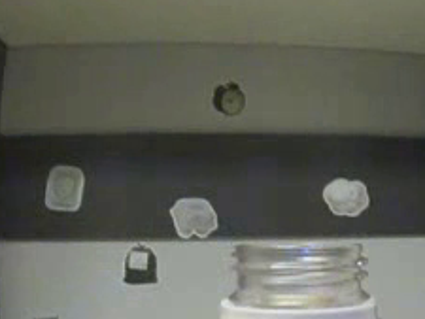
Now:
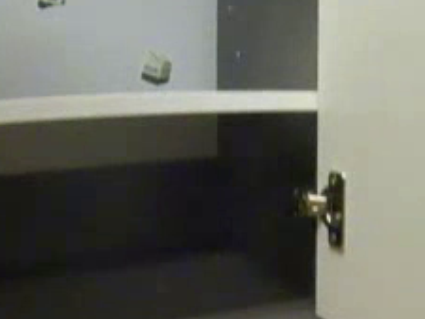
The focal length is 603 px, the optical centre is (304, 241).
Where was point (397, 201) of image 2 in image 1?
out of view
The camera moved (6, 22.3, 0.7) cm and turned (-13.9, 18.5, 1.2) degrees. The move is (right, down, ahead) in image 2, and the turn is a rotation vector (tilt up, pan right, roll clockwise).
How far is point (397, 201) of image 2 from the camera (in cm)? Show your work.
Same point in image 1: out of view, so can't triangulate
Depth ~ 38.6 cm
